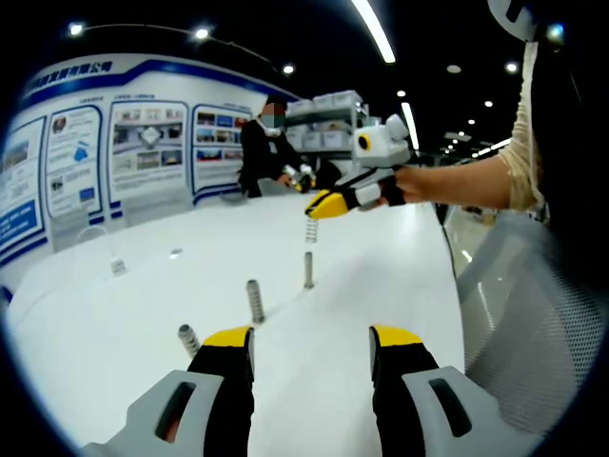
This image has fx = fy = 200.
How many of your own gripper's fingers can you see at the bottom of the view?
Two fingers
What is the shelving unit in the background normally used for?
It is used for storing and organizing items such as boxes or bins.
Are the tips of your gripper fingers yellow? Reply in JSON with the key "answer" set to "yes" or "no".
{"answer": "yes"}
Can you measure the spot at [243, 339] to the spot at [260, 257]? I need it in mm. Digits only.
340
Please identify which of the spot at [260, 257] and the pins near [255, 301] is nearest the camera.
pins near [255, 301]
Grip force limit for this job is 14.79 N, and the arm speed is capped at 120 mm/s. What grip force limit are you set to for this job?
14.79 N
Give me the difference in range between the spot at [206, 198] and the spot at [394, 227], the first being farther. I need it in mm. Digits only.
1523
